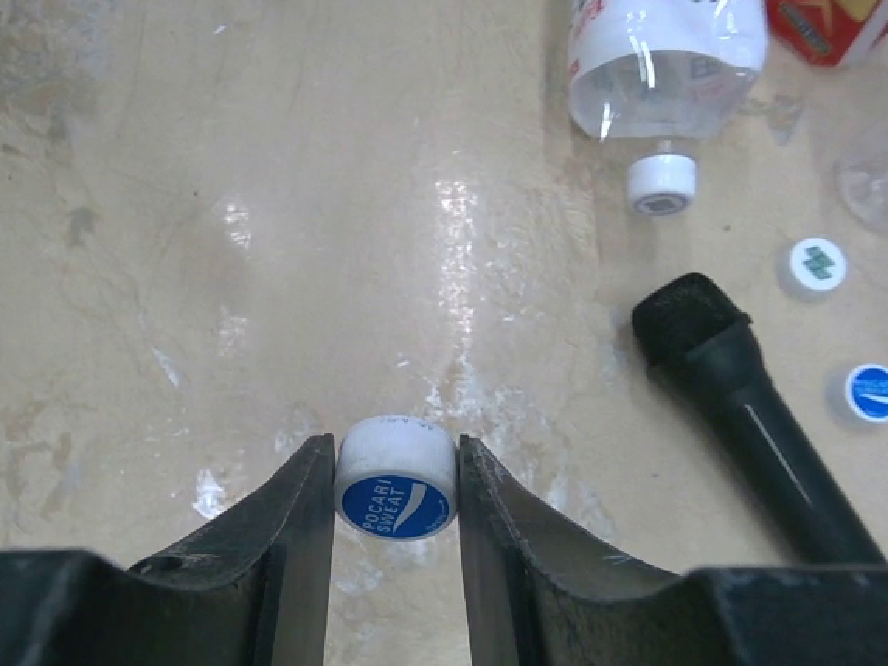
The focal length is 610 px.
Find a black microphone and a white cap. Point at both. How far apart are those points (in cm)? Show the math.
Black microphone: at (696, 340), depth ≈ 26.8 cm
White cap: at (662, 185), depth ≈ 27.2 cm
Difference in the image plane ≈ 7.1 cm
Depth difference = 27.2 - 26.8 = 0.4 cm
Total distance = sqrt(difference in the image plane^2 + depth difference^2) = sqrt(7.1^2 + 0.4^2) = 7.1 cm
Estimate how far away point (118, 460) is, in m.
0.299
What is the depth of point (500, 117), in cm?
33.2
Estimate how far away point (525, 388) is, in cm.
30.8
